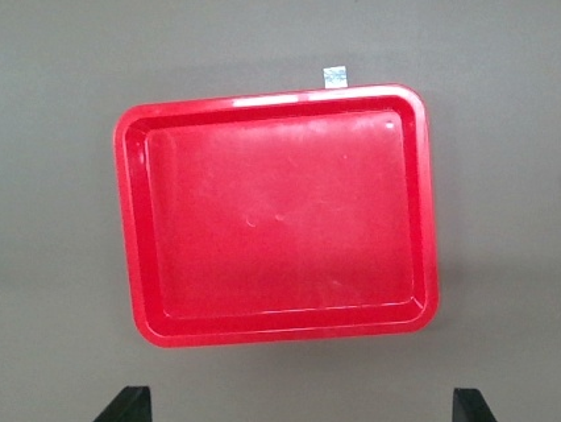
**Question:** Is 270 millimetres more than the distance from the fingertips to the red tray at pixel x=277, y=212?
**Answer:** no

